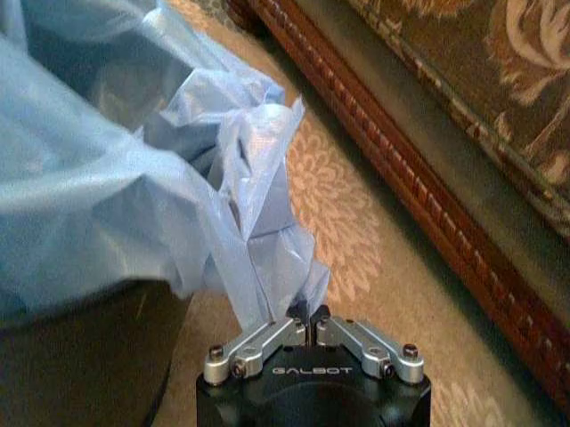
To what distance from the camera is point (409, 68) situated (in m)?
0.549

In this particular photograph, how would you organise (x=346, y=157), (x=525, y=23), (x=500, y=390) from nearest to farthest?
(x=525, y=23)
(x=500, y=390)
(x=346, y=157)

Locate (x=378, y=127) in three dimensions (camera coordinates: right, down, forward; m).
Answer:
(0.207, -0.157, 0.656)

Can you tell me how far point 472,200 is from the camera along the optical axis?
22.38 inches

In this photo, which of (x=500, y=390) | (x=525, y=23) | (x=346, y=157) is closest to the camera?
(x=525, y=23)

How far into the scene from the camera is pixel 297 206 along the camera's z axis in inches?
23.57

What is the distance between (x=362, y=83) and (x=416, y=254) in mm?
335

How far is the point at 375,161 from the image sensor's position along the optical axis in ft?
2.202

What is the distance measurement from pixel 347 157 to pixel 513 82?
403 millimetres

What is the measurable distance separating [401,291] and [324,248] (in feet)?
0.614

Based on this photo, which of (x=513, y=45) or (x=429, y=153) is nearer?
(x=513, y=45)

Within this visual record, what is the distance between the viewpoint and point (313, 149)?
0.742m

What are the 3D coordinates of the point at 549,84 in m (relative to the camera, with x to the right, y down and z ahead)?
(0.374, -0.144, 0.410)

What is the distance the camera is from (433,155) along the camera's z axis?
0.599 metres

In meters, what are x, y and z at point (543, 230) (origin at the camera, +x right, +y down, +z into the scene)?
(0.446, 0.015, 0.500)

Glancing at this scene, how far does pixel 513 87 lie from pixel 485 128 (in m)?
0.054

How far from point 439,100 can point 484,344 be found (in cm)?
42.9

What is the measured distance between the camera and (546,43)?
1.347 feet

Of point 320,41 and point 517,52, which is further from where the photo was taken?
point 320,41

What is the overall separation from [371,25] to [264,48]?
43.9 cm

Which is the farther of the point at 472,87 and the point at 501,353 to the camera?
the point at 501,353

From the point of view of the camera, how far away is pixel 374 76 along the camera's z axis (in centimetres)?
64.9

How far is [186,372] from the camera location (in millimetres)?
346
